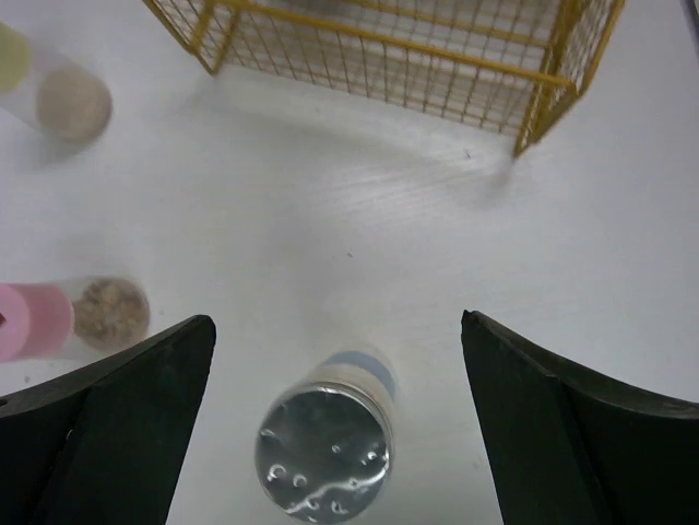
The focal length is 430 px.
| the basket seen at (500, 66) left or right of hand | Right. |
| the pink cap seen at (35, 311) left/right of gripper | Left. |
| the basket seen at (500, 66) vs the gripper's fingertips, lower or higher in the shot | Higher. |
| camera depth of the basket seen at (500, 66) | 210 mm. |
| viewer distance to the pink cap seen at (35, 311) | 242 mm. |
